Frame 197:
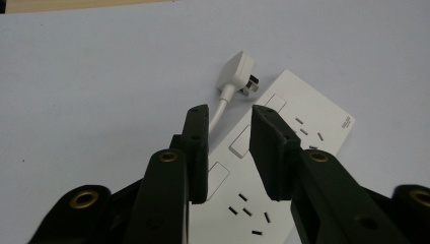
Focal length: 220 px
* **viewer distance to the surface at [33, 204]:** 17.3 cm
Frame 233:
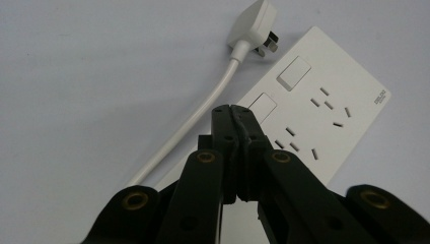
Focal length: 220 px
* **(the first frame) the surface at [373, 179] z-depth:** 21.4 cm
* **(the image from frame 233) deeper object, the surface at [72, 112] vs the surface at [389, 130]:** the surface at [389, 130]
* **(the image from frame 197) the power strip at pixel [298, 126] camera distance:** 20.0 cm
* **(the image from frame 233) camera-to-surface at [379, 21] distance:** 22.1 cm
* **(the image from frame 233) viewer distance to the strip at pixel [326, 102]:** 16.5 cm
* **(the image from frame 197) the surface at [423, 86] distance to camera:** 27.0 cm
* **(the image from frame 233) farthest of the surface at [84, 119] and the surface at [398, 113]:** the surface at [398, 113]
